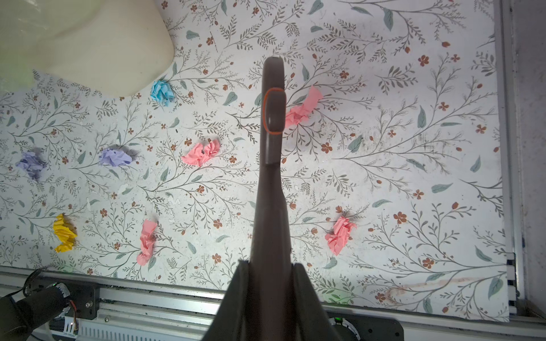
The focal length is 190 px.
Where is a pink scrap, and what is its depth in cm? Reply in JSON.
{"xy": [336, 239], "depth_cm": 32.3}
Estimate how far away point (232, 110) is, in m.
0.38
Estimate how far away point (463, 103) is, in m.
0.31
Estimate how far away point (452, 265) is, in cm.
30.1
